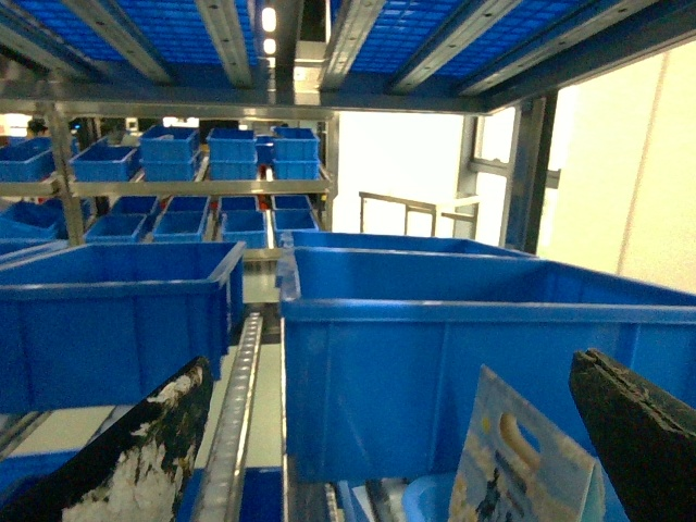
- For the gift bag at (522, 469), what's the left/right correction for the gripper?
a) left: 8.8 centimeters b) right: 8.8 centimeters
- b
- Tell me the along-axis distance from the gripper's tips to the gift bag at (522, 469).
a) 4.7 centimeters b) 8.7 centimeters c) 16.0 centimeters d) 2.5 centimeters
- b
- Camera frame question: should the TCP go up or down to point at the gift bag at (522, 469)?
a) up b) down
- b
